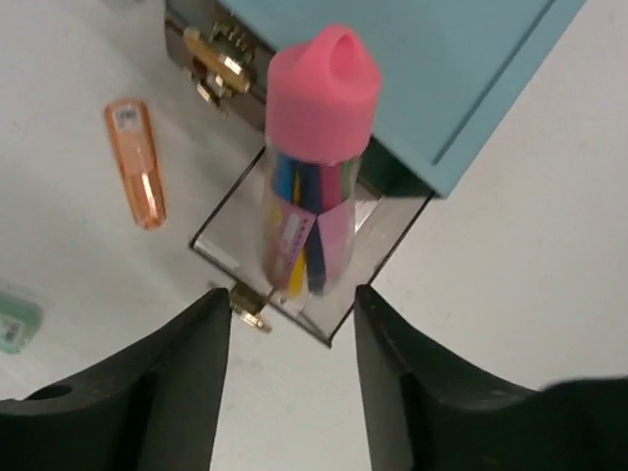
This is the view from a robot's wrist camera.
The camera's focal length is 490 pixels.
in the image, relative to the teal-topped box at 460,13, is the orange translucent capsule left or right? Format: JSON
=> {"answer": "left"}
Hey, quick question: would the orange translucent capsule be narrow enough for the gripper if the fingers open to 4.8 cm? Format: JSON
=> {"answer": true}
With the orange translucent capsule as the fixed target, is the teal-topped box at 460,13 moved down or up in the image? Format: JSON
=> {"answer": "down"}
